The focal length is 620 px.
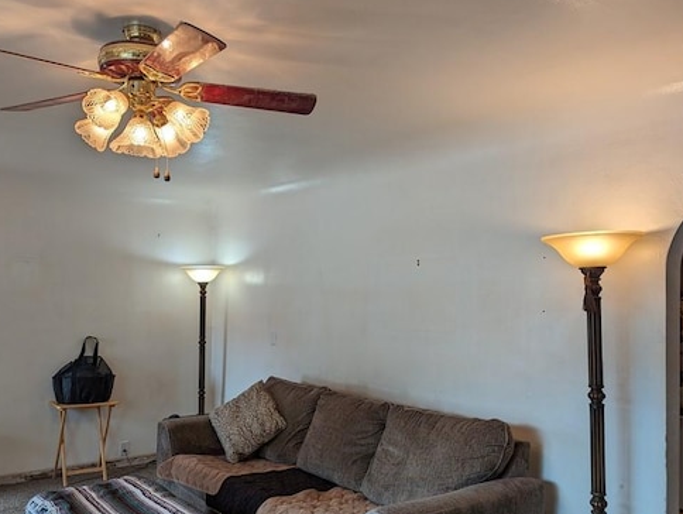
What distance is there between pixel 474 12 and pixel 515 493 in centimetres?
196

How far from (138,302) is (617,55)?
13.4 ft

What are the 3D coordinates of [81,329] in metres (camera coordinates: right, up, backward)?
(-2.10, -0.59, -4.86)

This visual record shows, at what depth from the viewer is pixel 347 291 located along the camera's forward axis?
4245mm

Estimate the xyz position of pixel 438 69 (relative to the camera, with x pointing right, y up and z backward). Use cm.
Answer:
(37, 71, -245)

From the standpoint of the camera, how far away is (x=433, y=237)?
12.1 feet

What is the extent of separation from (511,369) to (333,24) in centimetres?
199

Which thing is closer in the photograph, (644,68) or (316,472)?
(644,68)

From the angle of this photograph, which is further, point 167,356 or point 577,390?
point 167,356

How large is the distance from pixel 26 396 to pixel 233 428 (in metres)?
1.89

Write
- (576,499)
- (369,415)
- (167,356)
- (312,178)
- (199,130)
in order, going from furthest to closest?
(167,356), (312,178), (369,415), (576,499), (199,130)

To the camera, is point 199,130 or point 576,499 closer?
point 199,130

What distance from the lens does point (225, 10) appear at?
1912mm

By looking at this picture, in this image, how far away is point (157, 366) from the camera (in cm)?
527

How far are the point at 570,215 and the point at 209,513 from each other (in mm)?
2457

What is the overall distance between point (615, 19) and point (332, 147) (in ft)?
5.90

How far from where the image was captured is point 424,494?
2.86 metres

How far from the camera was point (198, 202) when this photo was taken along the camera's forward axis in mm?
5524

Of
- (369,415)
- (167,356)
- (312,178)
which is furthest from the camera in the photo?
(167,356)

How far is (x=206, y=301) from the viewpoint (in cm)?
555

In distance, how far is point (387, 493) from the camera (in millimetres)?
3002

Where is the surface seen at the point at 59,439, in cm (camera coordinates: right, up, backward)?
(-218, -142, -462)

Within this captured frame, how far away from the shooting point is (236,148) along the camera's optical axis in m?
3.67
